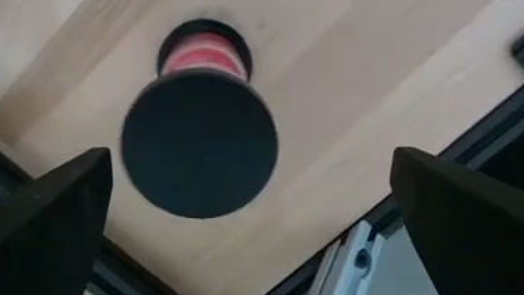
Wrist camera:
Question: how far to the black-rimmed red tape roll from the fingertips
Report lengths in centimeters. Roughly is fine.
Answer: About 2 cm straight-line.

